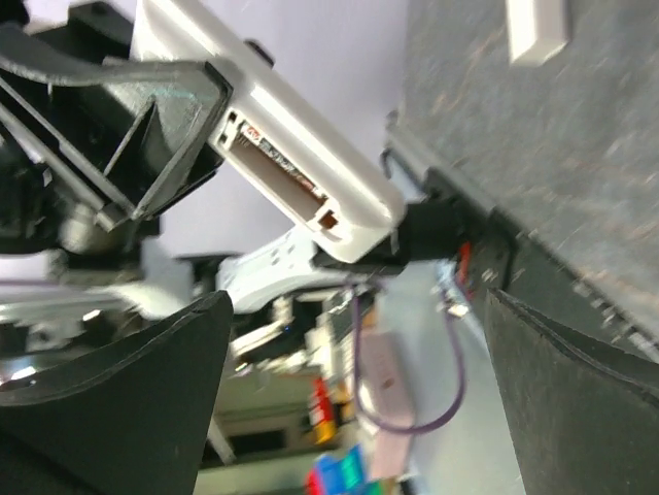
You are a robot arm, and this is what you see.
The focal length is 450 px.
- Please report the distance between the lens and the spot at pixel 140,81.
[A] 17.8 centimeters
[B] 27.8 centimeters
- A
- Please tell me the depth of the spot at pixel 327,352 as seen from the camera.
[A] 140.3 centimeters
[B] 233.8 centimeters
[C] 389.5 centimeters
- A
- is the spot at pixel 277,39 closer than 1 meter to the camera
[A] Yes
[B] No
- A
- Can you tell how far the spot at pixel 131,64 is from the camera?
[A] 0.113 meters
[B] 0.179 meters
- B
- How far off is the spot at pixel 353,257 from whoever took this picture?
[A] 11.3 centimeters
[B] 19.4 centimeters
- B
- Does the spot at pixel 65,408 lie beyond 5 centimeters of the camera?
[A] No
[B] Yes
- B
